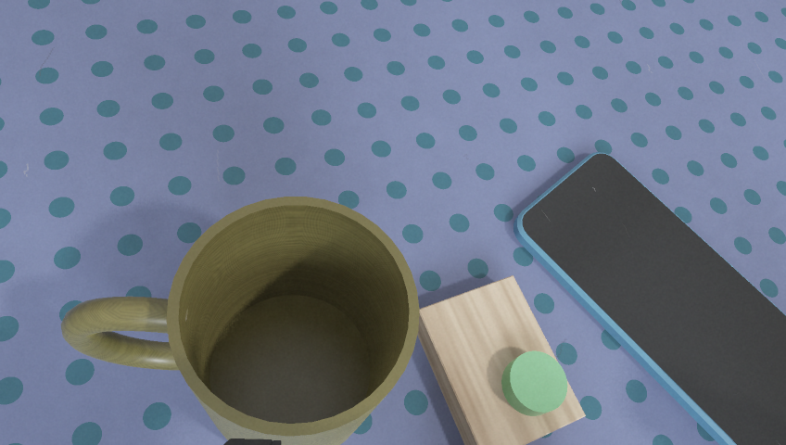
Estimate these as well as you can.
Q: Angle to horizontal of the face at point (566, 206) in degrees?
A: about 0°
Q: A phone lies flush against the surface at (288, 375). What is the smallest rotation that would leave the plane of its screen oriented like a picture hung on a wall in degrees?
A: about 90°
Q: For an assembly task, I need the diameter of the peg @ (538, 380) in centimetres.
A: about 2.4 cm
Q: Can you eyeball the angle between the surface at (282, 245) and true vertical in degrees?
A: about 0°
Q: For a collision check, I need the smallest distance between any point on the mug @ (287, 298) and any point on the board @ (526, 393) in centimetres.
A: about 2.1 cm
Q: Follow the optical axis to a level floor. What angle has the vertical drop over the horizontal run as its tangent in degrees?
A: about 61°
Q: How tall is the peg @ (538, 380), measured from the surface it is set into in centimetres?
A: about 1.0 cm
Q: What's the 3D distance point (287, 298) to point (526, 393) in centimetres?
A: about 10.4 cm
